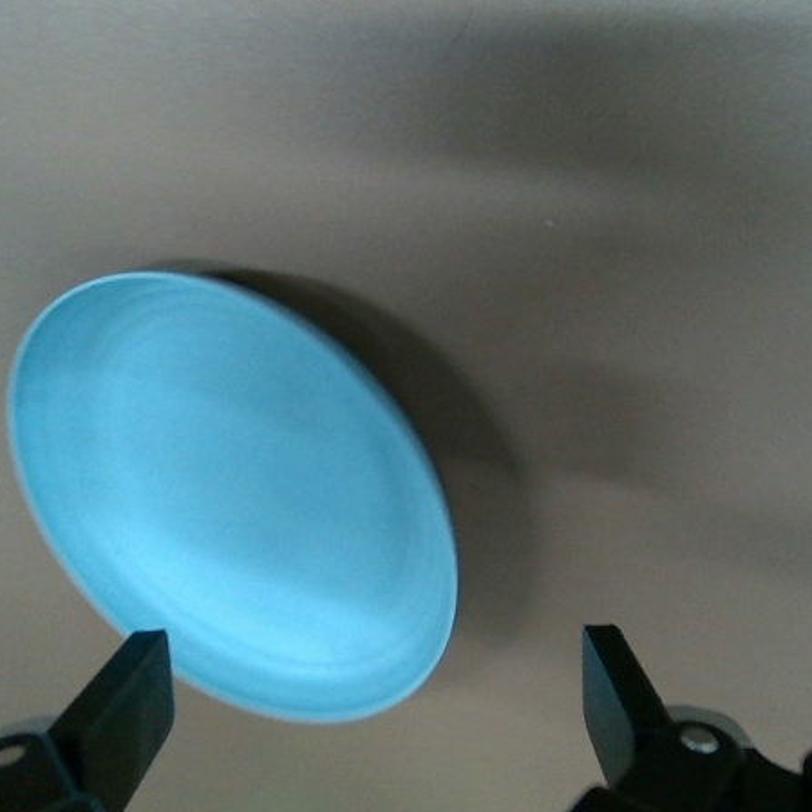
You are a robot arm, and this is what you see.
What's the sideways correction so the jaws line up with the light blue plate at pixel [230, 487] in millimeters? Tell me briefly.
69 millimeters to the left, roughly.
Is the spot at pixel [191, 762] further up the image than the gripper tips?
No.
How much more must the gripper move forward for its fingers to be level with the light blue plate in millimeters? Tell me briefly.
Estimated 129 millimeters.
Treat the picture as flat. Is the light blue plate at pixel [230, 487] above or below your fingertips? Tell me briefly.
In the picture, the light blue plate at pixel [230, 487] is above the fingertips.
